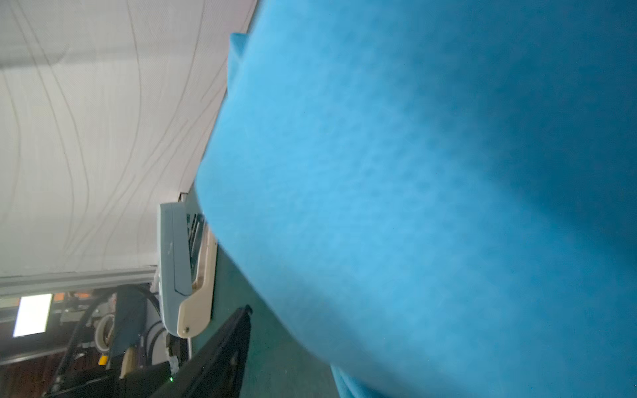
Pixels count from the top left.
Tell me: the spot at (63, 71) or the spot at (120, 110), which is nearer the camera?
(A) the spot at (63, 71)
(B) the spot at (120, 110)
Answer: A
Tell me how far into the scene the spot at (108, 212) sits, measured from the camera.
(A) 168.8 centimetres
(B) 47.1 centimetres
(C) 24.9 centimetres
(D) 89.2 centimetres
Answer: B
Is the spot at (98, 179) further back in the scene than the spot at (327, 365)?
(A) Yes
(B) No
Answer: A
Tell me how far into the scene the spot at (162, 140) sits, measured from the camera.
(A) 86.6 centimetres
(B) 40.4 centimetres
Answer: B
Compute the norm of the vector from the spot at (327, 365) to the spot at (98, 179).
(A) 51.5 centimetres
(B) 25.7 centimetres
Answer: A
Taking 62 centimetres as the threshold, is the spot at (137, 60) beyond it from the camera?
(A) No
(B) Yes
Answer: A
